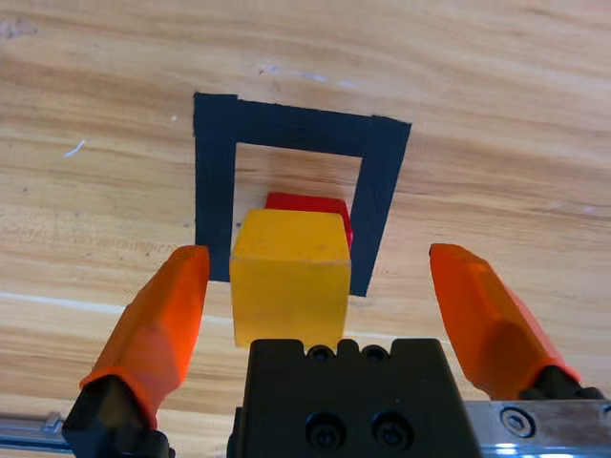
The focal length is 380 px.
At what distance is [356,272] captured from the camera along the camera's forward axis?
21.7 centimetres

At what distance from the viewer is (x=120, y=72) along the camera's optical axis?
168 mm

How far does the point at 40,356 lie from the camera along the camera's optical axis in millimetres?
248

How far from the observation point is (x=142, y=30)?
160 millimetres

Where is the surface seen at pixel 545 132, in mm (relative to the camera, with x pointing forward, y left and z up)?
(179, -116, 51)

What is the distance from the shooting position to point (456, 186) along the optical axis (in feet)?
0.632

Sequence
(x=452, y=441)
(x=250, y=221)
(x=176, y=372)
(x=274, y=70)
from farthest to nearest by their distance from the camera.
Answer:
(x=274, y=70), (x=250, y=221), (x=176, y=372), (x=452, y=441)

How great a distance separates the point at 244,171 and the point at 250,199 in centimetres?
1.6

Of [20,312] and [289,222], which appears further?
[20,312]

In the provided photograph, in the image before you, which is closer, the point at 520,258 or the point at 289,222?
the point at 289,222

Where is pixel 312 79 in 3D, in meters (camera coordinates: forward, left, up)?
(0.169, -0.003, 0.071)

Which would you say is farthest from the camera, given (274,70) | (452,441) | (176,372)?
(274,70)

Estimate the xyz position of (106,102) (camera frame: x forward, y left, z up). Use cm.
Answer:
(17.3, 9.3, 6.3)

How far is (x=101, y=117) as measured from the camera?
17.7cm

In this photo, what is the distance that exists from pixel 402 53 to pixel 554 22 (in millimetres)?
65

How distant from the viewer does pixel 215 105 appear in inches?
6.86

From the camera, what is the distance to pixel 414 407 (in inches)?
2.69

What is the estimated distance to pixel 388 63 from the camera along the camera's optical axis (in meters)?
0.166

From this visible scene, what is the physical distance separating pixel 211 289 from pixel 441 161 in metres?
0.146

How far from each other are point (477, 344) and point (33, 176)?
0.709 ft

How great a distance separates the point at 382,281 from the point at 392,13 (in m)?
0.136

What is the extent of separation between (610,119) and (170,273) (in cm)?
20.8

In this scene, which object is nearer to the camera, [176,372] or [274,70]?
[176,372]
